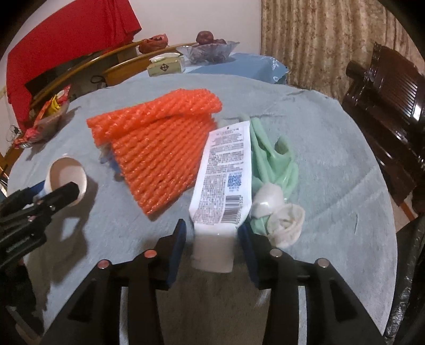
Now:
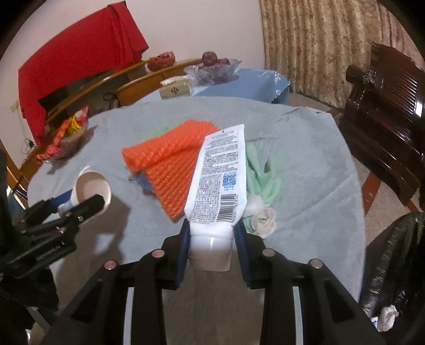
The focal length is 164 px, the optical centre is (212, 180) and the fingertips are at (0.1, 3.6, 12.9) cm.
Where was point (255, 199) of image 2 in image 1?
[272, 192]
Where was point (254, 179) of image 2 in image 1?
[266, 162]
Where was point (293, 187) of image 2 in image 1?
[310, 175]
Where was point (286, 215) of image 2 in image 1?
[307, 211]
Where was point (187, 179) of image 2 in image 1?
[171, 157]
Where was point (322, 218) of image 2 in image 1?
[350, 216]
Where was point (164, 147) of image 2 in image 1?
[141, 109]
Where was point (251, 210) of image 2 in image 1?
[267, 207]
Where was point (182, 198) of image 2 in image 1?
[163, 186]
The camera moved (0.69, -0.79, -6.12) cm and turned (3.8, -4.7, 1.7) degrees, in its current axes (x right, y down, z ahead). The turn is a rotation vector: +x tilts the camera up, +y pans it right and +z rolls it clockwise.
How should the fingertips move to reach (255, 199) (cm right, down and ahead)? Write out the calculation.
Same point in image 1: (272, 192)
Lens distortion: small
Without the rotation = (272, 192) rotated by (-3.8, 4.7, -1.7) degrees = (289, 202)
Shift in x = 289 − 255 = 34 px
Pixels from centre = 289 − 212 = 77 px
Depth = (focal length × move right − pixels from centre × move ahead) / shift = (164 × 0.69 − 77 × (-6.12)) / 34 = (113.16 − (-471.24)) / 34 = 584.4 / 34 = 17.2 cm
Right of the camera = (x − centre x) × depth / focal length = (255 − 212) × 17.2 / 164 = 4.5 cm
Down from the camera = (y − centre y) × depth / focal length = (199 − 180) × 17.2 / 164 = 2.0 cm
Offset = (right, down, depth) − fingertips = (4.5, 2.0, 17.2) − (0.1, 3.6, 12.9) = (4.4, -1.6, 4.3) cm
Between the fingers? no
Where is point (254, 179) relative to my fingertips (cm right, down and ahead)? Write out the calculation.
Same point in image 1: (266, 162)
Lens distortion: small
Without the rotation = (266, 162) rotated by (-3.8, 4.7, -1.7) degrees = (281, 171)
Shift in x = 281 − 254 = 27 px
Pixels from centre = 281 − 212 = 69 px
Depth = (focal length × move right − pixels from centre × move ahead) / shift = (164 × 0.69 − 69 × (-6.12)) / 27 = (113.16 − (-422.28)) / 27 = 535.44 / 27 = 19.8 cm
Right of the camera = (x − centre x) × depth / focal length = (254 − 212) × 19.8 / 164 = 5.1 cm
Down from the camera = (y − centre y) × depth / focal length = (179 − 180) × 19.8 / 164 = -0.1 cm
Offset = (right, down, depth) − fingertips = (5.1, -0.1, 19.8) − (0.1, 3.6, 12.9) = (5.0, -3.7, 6.9) cm
Between the fingers? no
